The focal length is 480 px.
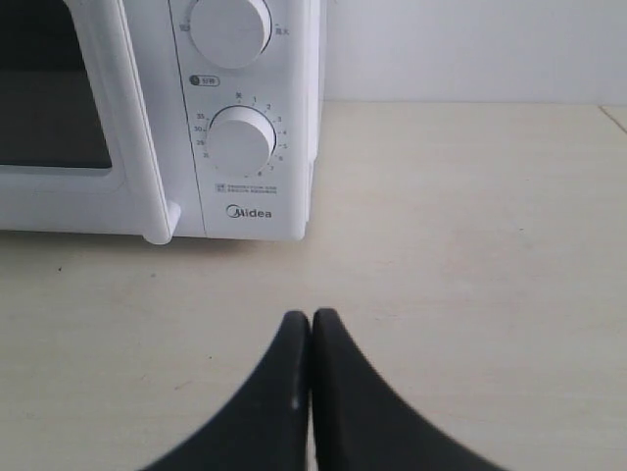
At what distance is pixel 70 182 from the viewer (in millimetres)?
359

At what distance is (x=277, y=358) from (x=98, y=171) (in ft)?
1.02

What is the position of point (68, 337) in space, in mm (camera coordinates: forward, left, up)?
(330, 165, -83)

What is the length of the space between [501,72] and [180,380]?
1.695 ft

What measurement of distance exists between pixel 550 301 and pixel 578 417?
0.09 meters

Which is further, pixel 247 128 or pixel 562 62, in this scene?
pixel 562 62

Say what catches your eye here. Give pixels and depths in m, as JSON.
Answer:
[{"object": "dial panel", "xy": [266, 88], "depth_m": 0.304}]

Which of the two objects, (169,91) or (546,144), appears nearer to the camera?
(169,91)

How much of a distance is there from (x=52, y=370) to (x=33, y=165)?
0.499ft

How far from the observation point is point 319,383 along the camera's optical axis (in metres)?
0.09

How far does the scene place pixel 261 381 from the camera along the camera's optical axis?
8.3cm

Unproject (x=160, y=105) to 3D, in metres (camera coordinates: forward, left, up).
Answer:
(0.316, 0.099, 0.071)

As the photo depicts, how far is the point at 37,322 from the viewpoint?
1.118 ft

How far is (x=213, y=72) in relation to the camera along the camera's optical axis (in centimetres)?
30.0

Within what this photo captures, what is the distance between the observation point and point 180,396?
29.3cm

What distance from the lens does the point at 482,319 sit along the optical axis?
343 mm

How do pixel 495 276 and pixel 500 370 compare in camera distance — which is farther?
pixel 495 276

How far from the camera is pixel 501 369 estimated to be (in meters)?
0.31
